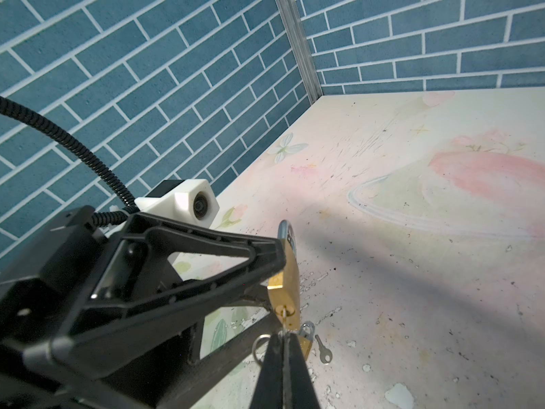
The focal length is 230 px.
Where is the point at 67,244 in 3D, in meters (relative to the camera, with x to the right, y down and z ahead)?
(-0.081, 0.015, 0.093)

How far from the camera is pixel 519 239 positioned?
0.22 m

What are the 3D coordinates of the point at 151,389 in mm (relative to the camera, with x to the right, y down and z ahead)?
(-56, 81, 106)

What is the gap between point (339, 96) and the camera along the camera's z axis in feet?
2.04

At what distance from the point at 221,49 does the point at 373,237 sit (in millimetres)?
515

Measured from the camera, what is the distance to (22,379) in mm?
80

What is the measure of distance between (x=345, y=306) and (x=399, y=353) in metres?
0.07

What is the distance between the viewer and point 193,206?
0.591ft

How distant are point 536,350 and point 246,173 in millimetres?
521

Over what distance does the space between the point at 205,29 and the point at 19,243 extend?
535 mm

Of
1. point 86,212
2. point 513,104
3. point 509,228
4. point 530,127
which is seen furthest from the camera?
point 513,104

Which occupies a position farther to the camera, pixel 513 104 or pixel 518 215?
pixel 513 104

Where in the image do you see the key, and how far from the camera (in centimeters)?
[282,319], 10.7 centimeters

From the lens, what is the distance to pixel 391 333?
0.728 feet

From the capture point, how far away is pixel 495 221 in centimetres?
24.5

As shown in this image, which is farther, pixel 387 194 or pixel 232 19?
pixel 232 19

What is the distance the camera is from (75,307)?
0.265 ft

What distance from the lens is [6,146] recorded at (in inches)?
15.77
